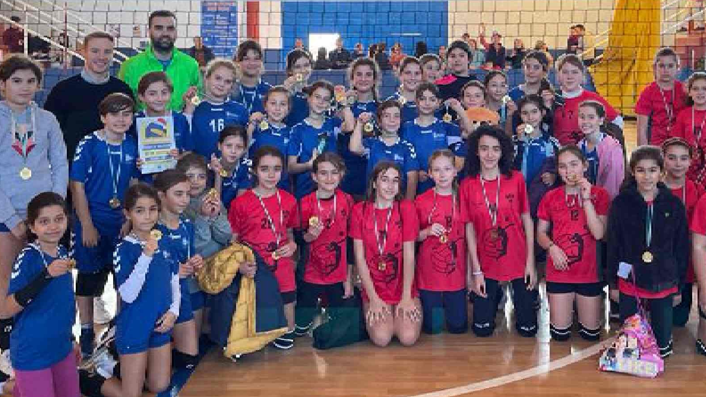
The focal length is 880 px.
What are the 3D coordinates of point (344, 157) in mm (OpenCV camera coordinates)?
(-52, -279, 5986)

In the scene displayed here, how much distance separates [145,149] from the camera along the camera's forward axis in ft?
16.5

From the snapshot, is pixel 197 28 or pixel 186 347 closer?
pixel 186 347

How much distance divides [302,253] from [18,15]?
672 inches

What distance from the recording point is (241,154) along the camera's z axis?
539cm

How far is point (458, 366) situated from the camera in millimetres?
4920

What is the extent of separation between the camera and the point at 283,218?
5289mm

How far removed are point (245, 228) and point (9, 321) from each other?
4.47ft

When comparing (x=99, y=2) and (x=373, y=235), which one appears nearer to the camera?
(x=373, y=235)

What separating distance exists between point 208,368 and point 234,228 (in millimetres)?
823

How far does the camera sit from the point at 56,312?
4.21m

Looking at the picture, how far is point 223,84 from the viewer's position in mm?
5667

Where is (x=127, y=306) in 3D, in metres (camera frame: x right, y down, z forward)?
(-1.12, 0.54, 4.53)

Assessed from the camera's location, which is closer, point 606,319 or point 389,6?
point 606,319

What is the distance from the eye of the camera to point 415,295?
550 cm

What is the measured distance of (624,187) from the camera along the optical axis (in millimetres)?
5030

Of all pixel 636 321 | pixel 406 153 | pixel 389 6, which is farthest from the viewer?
pixel 389 6

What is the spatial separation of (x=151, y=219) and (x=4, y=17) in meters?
15.7

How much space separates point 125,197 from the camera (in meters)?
4.51

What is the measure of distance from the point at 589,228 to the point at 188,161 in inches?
93.1

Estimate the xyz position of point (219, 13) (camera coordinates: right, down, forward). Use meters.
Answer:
(-2.88, -4.00, 19.08)

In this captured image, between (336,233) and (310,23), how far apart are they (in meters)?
15.6

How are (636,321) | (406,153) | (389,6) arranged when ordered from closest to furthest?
1. (636,321)
2. (406,153)
3. (389,6)
